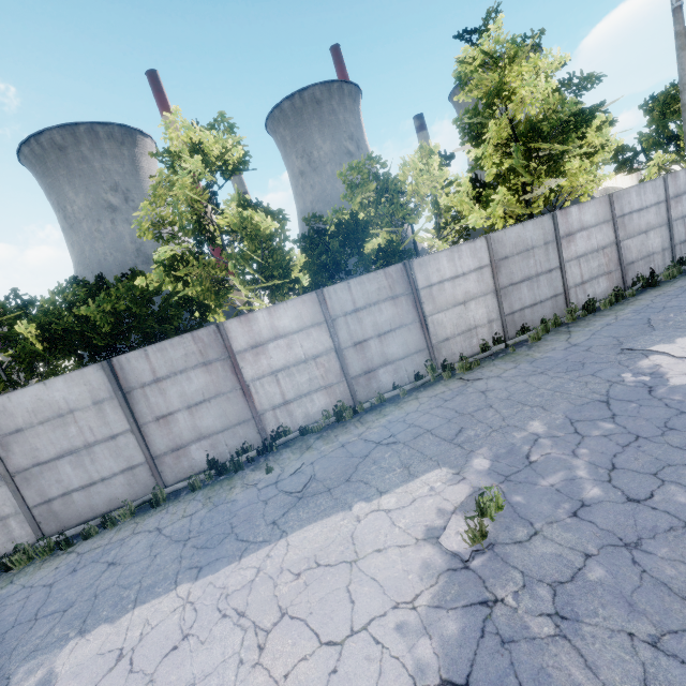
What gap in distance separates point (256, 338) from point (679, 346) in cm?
1029

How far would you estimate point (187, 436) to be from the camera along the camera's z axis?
30.7 feet

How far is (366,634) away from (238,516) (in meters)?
3.87

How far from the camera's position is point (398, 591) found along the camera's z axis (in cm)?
430

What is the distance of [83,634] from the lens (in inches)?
207

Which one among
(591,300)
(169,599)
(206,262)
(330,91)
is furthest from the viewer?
(330,91)

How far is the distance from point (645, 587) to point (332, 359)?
7875mm

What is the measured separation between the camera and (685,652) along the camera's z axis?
9.62 ft

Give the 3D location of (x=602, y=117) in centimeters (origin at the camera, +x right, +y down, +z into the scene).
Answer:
(1365, -1185, 1802)

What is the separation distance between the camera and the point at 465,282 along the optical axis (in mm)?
11117

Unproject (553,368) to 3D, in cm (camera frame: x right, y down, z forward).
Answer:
(546, 65, 890)

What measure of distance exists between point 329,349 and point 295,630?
272 inches

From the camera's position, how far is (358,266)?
54.7 ft

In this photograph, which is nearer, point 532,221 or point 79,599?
point 79,599

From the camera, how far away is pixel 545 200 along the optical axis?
13.6m

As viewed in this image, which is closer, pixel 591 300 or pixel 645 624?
pixel 645 624

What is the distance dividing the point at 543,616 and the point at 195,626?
4.42 metres

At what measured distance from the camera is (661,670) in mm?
2871

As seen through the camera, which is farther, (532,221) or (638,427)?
(532,221)

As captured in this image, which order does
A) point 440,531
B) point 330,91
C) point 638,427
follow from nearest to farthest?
1. point 440,531
2. point 638,427
3. point 330,91

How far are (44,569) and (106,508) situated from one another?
5.51 feet

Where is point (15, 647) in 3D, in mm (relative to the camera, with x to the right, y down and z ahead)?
(-5169, 4813, 5414)

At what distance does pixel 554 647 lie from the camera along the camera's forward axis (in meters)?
3.25
